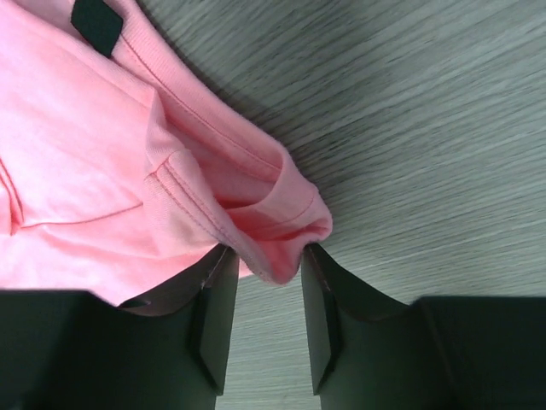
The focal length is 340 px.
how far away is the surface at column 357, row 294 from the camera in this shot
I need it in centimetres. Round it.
8

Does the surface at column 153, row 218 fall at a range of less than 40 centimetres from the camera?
yep

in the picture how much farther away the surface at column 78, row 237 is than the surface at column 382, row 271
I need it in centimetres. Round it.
3

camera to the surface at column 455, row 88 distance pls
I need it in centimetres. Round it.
10

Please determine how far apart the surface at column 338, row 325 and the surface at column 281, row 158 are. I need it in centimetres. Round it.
7

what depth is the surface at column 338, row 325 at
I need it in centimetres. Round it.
7

